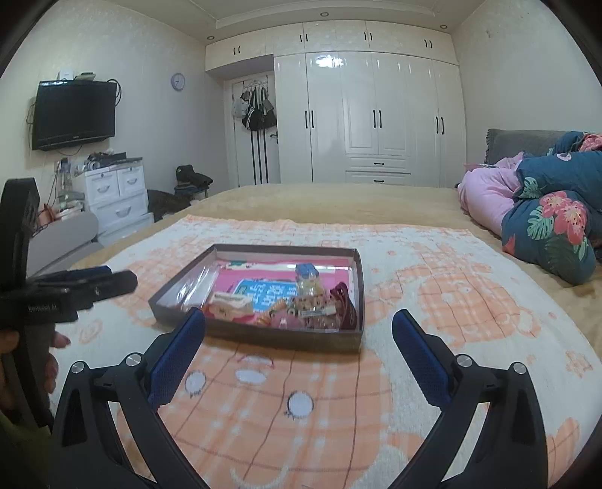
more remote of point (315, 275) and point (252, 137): point (252, 137)
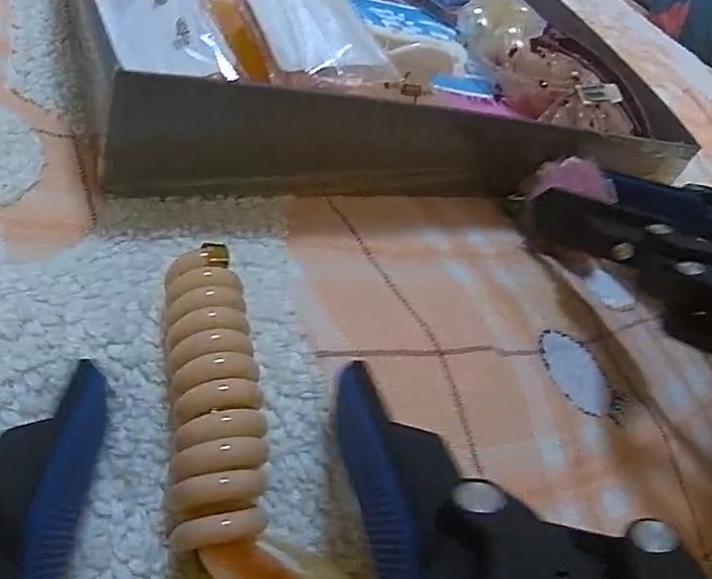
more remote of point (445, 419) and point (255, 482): point (445, 419)
